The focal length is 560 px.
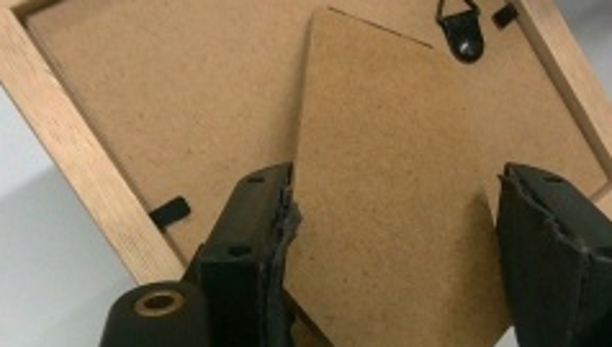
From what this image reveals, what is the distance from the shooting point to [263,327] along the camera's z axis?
7.0cm

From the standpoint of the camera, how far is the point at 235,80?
0.416 feet

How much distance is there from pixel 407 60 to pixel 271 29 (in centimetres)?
3.3

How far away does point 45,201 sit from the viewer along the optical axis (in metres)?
0.190

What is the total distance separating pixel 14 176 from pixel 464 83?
0.153 m

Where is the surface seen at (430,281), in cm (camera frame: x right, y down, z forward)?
(1.9, 1.7, 8.5)

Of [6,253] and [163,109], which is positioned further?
[6,253]

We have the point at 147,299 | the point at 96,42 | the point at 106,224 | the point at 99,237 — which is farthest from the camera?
the point at 99,237

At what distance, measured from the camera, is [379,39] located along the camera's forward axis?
0.125 m

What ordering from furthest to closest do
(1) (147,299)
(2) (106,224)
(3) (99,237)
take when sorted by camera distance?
(3) (99,237) → (2) (106,224) → (1) (147,299)

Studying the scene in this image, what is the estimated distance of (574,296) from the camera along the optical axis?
2.61 inches

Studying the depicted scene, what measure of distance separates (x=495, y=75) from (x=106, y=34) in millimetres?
94

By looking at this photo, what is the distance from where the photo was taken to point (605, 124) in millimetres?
144

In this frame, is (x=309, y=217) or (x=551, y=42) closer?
(x=309, y=217)

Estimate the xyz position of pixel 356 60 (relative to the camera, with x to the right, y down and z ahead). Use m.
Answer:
(0.010, -0.023, 0.115)

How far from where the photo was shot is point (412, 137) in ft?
0.341

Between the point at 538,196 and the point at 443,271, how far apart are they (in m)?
0.019

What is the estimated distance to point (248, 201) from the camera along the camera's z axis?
0.279 ft

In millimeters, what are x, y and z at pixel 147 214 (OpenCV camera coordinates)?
(-28, 8, 103)

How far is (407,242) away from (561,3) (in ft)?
0.574

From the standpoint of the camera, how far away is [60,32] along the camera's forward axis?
0.400ft

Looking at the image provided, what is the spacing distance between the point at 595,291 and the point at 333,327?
0.111ft

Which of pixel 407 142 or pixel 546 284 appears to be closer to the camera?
pixel 546 284
